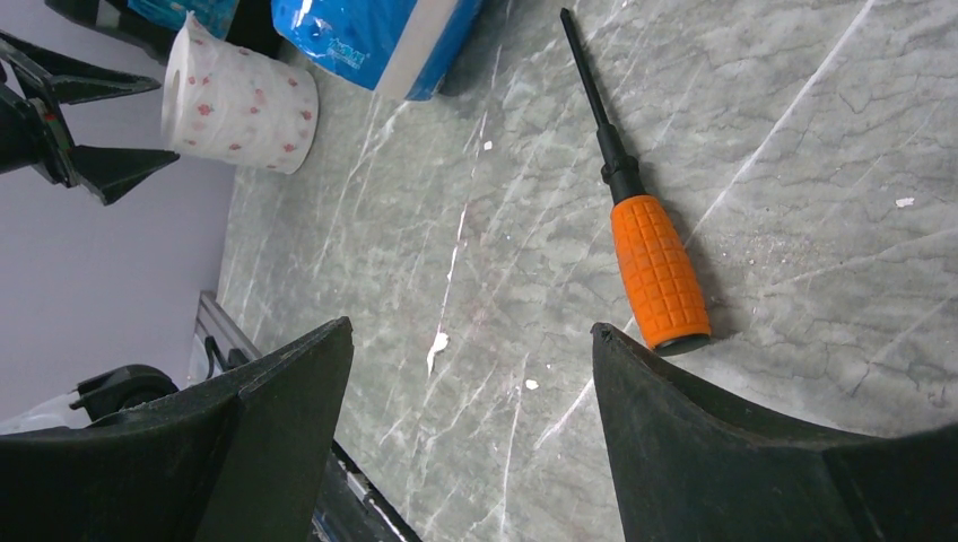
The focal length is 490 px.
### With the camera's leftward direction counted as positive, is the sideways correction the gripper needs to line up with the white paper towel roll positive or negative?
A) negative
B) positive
B

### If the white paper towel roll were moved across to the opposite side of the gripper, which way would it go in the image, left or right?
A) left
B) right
B

